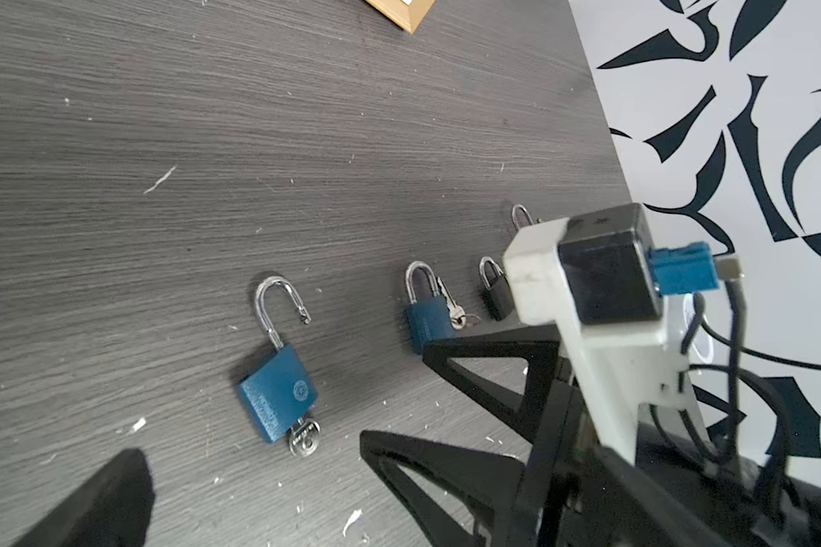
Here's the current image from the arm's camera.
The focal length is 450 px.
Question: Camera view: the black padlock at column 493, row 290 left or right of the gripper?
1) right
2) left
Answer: 1) right

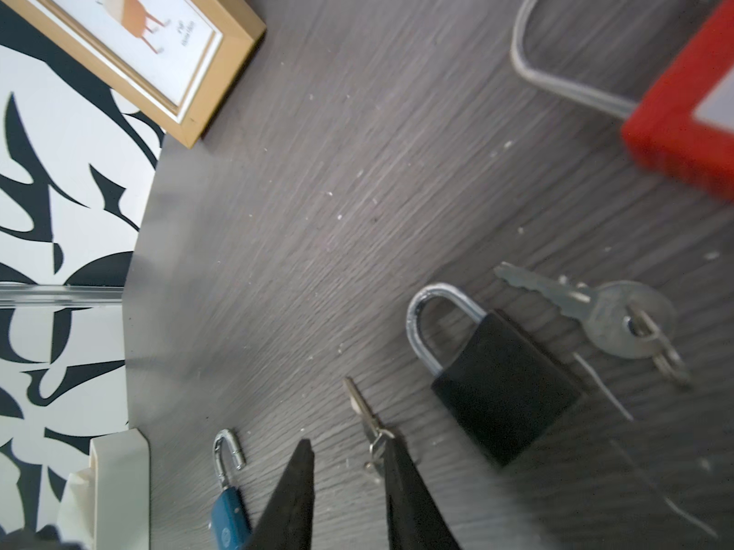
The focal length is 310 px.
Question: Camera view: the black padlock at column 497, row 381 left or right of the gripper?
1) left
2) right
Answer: 2) right

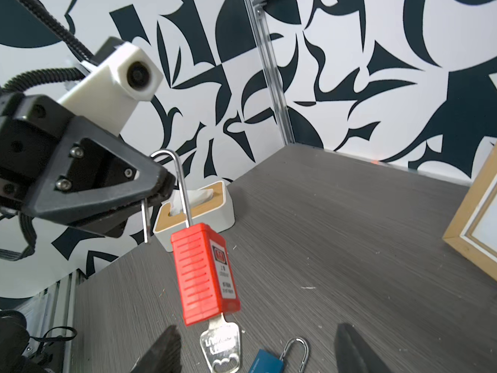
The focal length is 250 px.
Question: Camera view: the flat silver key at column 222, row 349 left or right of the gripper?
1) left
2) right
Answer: 1) left

